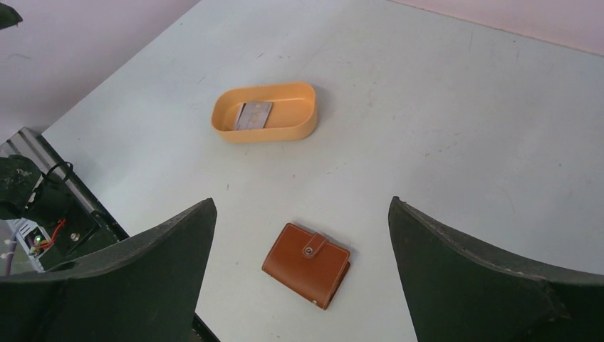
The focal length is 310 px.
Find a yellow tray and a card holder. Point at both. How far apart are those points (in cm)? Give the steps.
Yellow tray: pixel (290, 125), depth ~ 55.4 cm
Card holder: pixel (307, 263), depth ~ 41.5 cm
Offset across the image ~ 20.9 cm
Depth offset = 55.4 - 41.5 = 13.9 cm
Distance = sqrt(offset across the image**2 + depth offset**2) = sqrt(20.9**2 + 13.9**2) = 25.1 cm
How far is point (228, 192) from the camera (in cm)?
51.9
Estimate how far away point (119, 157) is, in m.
0.616
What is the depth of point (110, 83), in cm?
74.5
